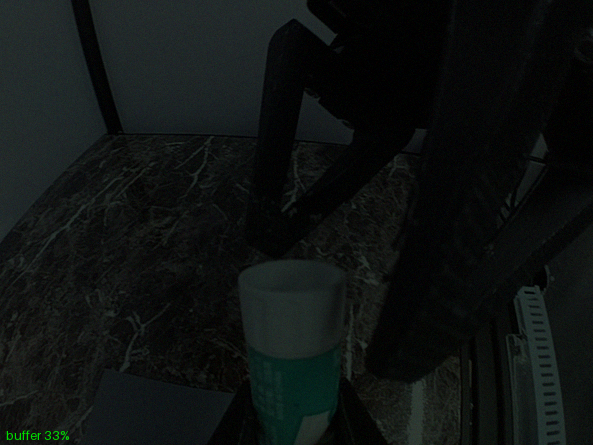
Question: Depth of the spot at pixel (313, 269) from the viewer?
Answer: About 71 mm.

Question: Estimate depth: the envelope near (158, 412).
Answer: About 238 mm.

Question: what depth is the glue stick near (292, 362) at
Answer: About 62 mm.

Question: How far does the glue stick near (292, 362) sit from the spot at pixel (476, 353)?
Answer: About 297 mm.

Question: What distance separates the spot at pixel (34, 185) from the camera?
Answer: About 499 mm.

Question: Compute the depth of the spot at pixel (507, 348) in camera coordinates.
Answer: About 263 mm.

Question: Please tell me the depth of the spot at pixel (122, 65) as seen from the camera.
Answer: About 596 mm.

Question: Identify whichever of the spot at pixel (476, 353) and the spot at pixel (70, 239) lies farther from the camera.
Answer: The spot at pixel (70, 239).

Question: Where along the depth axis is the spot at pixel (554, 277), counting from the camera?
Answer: About 316 mm.

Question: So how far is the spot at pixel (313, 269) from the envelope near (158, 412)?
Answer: About 264 mm.

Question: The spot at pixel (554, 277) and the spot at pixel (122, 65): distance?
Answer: About 895 mm.

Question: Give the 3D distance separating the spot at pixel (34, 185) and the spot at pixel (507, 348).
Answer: About 808 mm.

